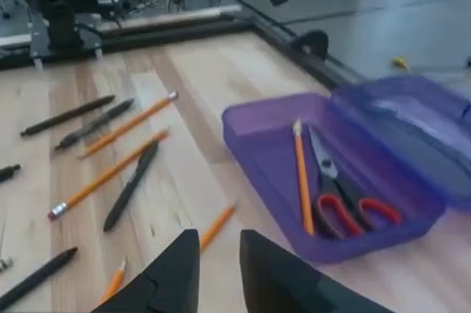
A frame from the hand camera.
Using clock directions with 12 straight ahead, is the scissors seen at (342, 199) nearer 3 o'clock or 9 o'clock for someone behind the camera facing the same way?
3 o'clock
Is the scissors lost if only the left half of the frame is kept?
yes
